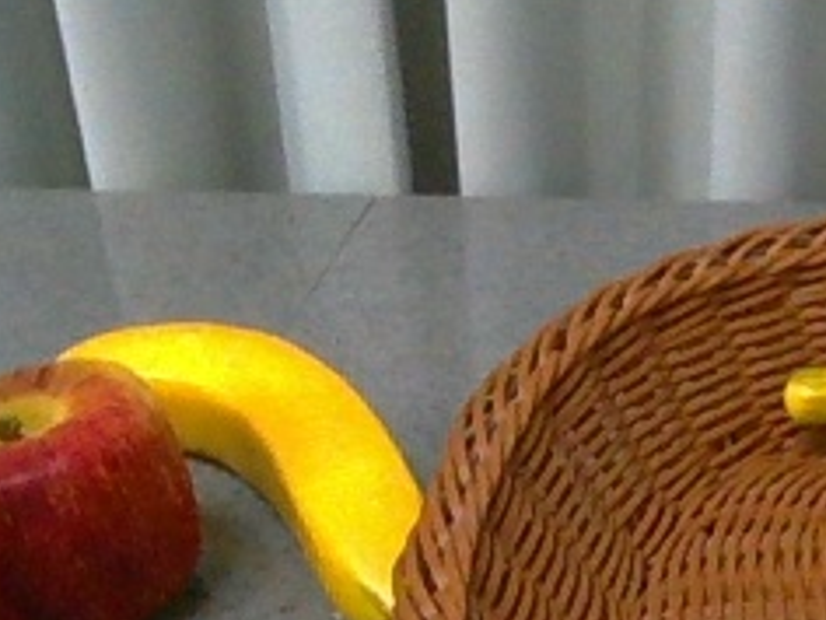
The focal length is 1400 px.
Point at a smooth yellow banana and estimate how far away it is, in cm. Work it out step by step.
Location: (253, 404)
Edge pixels: (244, 478), (340, 376)
Apparent size = √((340 - 244)² + (478 - 376)²) = 140 px
True size ≈ 3.9 cm
Distance = focal length × true size / apparent size = 1400 × 3.9 / 140 = 39.0 cm
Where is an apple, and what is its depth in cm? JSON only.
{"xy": [61, 527], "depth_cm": 32.4}
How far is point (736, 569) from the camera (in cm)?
35.5
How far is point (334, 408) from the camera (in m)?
0.38
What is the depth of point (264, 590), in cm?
36.9
